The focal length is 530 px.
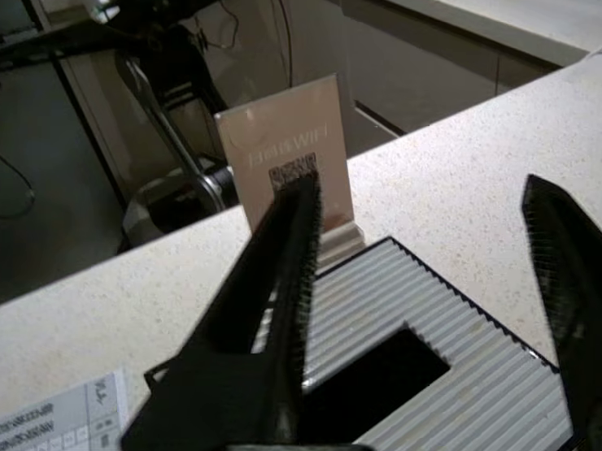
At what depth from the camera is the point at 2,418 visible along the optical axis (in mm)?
416

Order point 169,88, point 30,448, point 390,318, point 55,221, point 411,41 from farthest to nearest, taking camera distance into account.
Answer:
point 55,221, point 169,88, point 411,41, point 30,448, point 390,318

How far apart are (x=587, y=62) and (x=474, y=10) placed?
28.9 cm

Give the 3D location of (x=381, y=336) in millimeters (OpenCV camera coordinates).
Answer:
(35, 48, 225)

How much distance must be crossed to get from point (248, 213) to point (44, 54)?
3.158 ft

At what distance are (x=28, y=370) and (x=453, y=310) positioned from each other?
1.189 ft

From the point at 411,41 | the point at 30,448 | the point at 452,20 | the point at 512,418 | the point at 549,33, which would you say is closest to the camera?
the point at 512,418

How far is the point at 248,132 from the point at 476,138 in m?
0.314

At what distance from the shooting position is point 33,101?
1498mm

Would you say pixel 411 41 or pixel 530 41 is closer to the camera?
pixel 530 41

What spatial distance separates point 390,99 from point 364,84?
0.416 feet

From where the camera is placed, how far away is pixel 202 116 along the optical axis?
5.216ft

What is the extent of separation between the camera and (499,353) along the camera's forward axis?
0.205 m

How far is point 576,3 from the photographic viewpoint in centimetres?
88.0

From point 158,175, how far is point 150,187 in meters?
0.109

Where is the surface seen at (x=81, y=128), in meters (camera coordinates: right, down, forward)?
(-0.603, -0.271, 1.584)

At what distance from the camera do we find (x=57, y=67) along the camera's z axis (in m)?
1.470

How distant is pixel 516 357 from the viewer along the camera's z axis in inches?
7.94

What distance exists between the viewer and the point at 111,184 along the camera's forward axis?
1.709 m

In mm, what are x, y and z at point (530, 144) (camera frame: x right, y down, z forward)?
(264, -93, 575)

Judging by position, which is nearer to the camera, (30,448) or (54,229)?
(30,448)

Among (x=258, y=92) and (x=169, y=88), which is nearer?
(x=169, y=88)

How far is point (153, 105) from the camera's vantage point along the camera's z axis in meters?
1.310
